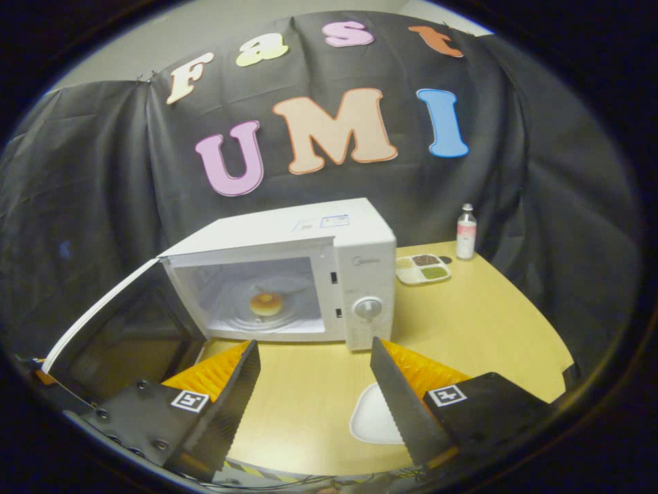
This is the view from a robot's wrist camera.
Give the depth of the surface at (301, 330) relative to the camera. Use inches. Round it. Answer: 15
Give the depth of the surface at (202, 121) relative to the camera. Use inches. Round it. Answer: 24
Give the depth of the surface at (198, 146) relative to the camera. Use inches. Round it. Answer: 26
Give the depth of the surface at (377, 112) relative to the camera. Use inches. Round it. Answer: 22
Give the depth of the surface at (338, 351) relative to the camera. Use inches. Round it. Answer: 14
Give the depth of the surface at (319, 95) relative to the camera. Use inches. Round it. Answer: 22
